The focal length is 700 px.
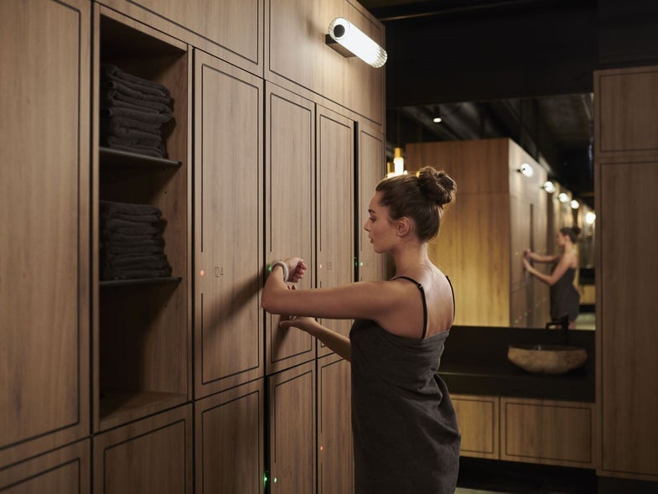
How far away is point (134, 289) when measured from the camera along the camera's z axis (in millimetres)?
2414

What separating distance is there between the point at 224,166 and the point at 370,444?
1110 millimetres

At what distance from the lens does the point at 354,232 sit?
12.3 feet

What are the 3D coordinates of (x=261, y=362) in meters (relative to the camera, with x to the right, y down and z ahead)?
(-0.28, 0.47, 2.83)

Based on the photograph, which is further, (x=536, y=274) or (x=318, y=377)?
(x=536, y=274)

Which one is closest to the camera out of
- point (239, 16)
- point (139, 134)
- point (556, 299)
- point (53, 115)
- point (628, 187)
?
point (53, 115)

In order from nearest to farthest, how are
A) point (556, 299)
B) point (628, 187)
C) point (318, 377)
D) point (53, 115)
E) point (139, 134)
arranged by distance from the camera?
point (53, 115) < point (139, 134) < point (318, 377) < point (628, 187) < point (556, 299)

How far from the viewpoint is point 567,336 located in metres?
4.85

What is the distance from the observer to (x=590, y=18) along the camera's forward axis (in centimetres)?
468

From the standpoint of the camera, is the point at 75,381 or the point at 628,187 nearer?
the point at 75,381

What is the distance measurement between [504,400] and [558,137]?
186 centimetres

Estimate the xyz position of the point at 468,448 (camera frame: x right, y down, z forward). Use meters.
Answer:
(0.94, 1.36, 4.72)

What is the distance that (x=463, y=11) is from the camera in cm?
479

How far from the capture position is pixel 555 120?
488 cm

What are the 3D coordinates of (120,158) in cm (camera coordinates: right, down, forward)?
(-65, -27, 217)

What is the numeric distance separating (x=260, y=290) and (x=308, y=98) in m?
0.97

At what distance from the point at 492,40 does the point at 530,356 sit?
2.23 metres

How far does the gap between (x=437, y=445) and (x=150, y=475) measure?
92cm

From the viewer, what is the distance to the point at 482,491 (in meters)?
4.51

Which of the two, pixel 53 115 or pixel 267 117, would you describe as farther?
pixel 267 117

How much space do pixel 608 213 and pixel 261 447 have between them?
261 centimetres

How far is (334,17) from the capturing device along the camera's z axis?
3.54 metres

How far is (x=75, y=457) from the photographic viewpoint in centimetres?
191
